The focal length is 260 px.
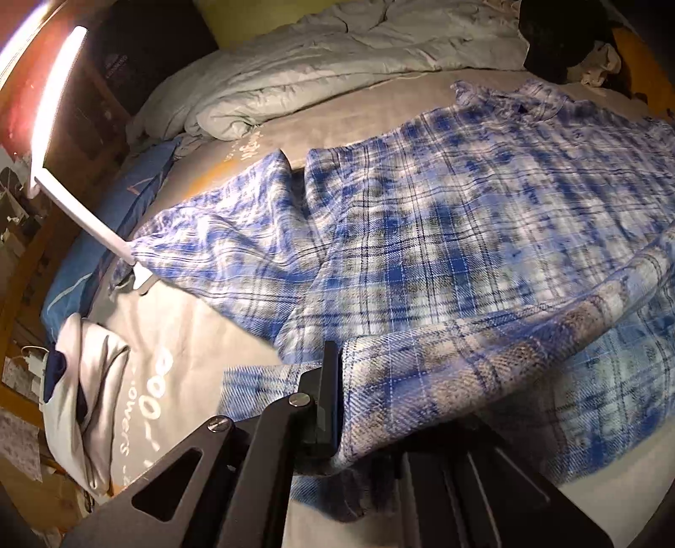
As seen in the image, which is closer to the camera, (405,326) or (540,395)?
(540,395)

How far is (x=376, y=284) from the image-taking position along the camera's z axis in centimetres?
17.3

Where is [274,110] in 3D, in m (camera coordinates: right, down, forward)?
(-0.145, -0.388, 0.480)

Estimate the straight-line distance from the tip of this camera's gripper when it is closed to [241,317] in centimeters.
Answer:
9.9

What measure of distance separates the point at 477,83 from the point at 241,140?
503 millimetres

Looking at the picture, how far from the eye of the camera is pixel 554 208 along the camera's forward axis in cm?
15.0

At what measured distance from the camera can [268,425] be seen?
2.62 inches

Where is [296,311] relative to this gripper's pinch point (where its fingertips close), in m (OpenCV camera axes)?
(-0.029, -0.014, 0.047)

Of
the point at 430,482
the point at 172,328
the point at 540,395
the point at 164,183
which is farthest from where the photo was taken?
the point at 164,183

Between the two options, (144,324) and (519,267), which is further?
(144,324)

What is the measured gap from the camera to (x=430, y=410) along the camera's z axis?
0.069 m

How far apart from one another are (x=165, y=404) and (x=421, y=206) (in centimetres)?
29.0

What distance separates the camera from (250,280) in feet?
0.679

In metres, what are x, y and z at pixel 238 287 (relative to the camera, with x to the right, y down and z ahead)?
(-0.085, 0.005, 0.209)

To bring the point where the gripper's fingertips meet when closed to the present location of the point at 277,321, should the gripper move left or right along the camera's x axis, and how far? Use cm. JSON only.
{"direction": "left", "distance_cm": 4.3}

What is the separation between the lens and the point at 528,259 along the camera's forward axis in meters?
0.140

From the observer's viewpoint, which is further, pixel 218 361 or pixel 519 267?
pixel 218 361

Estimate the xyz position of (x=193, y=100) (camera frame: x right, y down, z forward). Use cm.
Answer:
(-42.2, -52.9, 52.7)

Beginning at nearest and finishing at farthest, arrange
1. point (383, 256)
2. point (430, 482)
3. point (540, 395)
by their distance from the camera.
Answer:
point (430, 482) < point (540, 395) < point (383, 256)

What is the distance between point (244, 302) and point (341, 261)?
0.085 metres

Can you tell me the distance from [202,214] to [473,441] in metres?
0.351

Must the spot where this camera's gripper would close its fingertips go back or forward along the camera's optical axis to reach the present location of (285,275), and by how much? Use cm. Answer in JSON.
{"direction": "forward", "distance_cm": 7.2}

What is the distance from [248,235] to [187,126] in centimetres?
63.5

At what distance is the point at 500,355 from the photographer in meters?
0.079

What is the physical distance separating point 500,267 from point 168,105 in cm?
93.9

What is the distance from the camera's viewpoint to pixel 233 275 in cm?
21.8

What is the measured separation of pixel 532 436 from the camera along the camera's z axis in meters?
0.086
